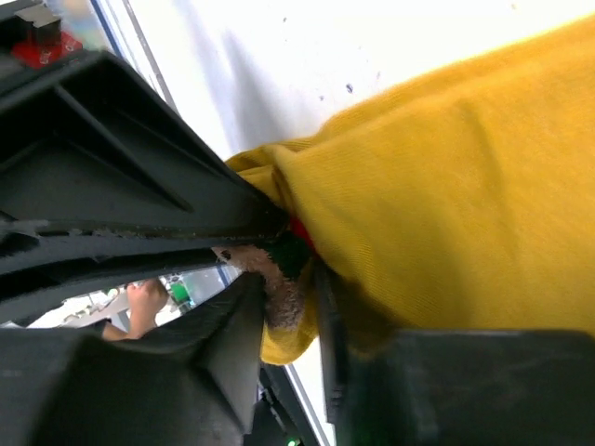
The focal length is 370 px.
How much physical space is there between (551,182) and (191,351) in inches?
2.68

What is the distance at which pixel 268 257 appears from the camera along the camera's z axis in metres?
0.13

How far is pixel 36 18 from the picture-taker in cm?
9.6

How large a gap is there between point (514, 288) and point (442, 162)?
0.03m

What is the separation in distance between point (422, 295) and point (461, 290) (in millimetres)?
13

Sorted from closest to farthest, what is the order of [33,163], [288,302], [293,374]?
[33,163] → [288,302] → [293,374]

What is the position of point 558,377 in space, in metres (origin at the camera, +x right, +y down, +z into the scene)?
(0.022, 0.014, 0.031)

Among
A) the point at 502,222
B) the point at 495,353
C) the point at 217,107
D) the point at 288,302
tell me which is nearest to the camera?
the point at 495,353

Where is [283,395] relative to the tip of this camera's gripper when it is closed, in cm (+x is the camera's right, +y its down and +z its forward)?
(-1.3, 12.8, 15.6)

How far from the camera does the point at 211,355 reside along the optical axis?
0.08 meters

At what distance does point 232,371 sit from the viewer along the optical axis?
0.10 metres

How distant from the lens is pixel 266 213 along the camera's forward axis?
5.01 inches

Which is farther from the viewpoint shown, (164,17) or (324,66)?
(164,17)

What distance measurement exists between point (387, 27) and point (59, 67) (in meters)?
0.09

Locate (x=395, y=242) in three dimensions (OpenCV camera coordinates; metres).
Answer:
(0.023, 0.006, 0.095)

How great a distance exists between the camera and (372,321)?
8.4cm

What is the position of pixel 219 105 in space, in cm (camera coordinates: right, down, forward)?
(-4.0, -5.5, 17.3)

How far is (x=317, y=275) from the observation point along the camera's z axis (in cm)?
13.0

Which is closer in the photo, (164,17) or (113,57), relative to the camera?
(113,57)

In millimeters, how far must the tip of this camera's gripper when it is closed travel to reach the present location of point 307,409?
198

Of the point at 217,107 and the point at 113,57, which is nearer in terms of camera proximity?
the point at 113,57

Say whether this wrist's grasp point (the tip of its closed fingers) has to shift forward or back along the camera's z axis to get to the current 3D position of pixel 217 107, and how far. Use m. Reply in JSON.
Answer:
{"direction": "forward", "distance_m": 0.029}

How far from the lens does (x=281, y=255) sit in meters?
0.13

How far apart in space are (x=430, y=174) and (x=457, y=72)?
0.02 meters

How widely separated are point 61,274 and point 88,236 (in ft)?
0.09

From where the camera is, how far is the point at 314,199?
0.11 m

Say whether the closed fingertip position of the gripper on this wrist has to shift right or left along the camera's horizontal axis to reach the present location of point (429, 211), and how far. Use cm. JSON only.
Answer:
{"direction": "right", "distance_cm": 3.3}
